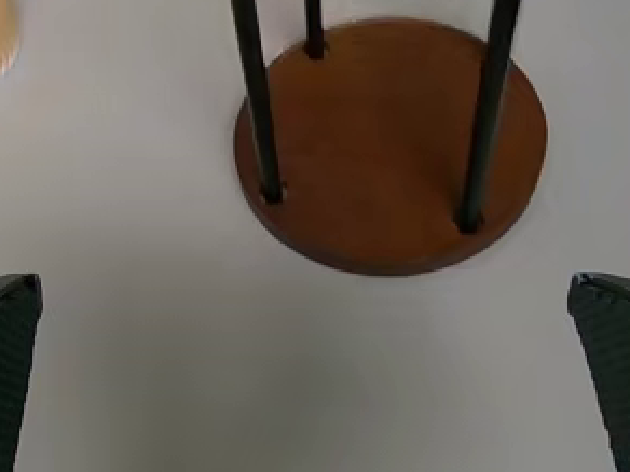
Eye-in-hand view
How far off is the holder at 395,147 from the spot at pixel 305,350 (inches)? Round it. Somewhere around 3 inches.
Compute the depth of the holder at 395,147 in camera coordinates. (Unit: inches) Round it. Around 12 inches.
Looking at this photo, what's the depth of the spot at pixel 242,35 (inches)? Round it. It's roughly 9 inches from the lens.
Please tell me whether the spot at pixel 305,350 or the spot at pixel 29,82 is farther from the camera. The more distant is the spot at pixel 29,82.
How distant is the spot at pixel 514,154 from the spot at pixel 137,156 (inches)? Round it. Just about 5 inches.
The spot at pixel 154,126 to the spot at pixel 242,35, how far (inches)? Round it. Around 4 inches, point to point.
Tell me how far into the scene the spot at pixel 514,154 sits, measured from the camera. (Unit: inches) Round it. 11 inches.
